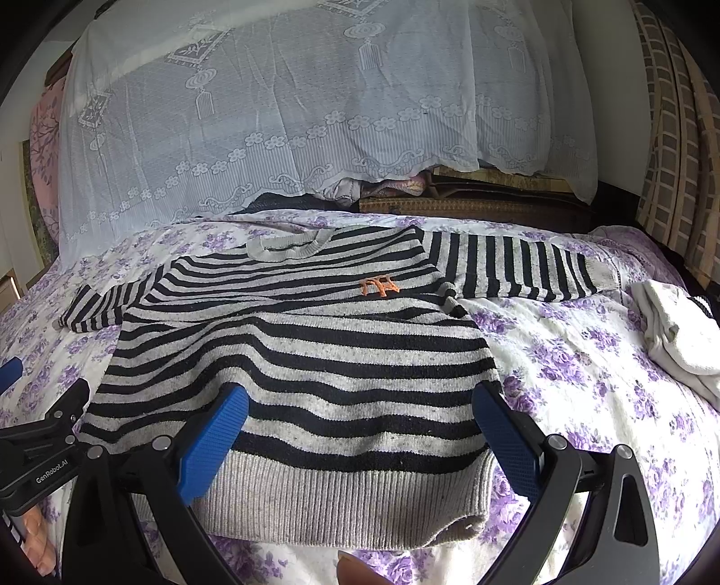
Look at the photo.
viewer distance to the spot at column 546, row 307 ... 10.7 in
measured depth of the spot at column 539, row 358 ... 8.1 in
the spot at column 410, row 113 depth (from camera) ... 23.1 in
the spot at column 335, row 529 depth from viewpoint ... 4.2 in
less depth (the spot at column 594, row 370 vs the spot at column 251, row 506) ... the spot at column 251, row 506
